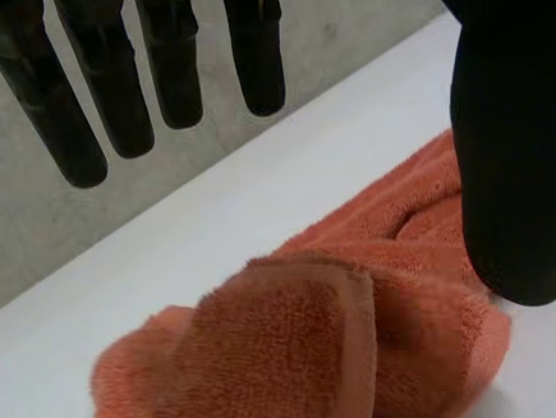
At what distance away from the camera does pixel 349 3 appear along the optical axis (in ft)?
2.496

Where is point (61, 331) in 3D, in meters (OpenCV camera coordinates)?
(-0.205, 0.116, 0.458)

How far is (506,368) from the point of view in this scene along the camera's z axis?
0.203 meters

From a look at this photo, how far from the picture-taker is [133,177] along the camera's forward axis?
67.8cm

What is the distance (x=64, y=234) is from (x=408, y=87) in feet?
1.534

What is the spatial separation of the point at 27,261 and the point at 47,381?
30.7 cm

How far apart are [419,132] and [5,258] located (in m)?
0.526

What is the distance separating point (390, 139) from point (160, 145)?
13.30 inches

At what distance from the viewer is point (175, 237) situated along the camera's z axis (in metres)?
0.529

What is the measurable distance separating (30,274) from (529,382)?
624 millimetres

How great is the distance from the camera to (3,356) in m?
0.481

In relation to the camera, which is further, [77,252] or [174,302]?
[77,252]

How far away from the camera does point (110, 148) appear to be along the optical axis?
0.658 m

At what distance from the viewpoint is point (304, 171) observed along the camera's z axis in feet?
1.659

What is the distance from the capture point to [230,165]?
655 millimetres

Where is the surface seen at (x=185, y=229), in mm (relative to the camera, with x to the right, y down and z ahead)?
(-99, 22, 533)

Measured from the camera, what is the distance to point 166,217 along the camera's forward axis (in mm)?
600

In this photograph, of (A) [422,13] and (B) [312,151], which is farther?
(A) [422,13]

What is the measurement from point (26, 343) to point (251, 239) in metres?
0.258

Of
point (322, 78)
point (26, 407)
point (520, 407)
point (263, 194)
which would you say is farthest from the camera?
point (322, 78)

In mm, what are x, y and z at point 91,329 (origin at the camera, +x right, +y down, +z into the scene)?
(-166, 107, 431)

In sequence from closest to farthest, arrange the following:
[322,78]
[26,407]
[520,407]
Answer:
[520,407], [26,407], [322,78]

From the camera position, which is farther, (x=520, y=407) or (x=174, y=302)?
(x=174, y=302)
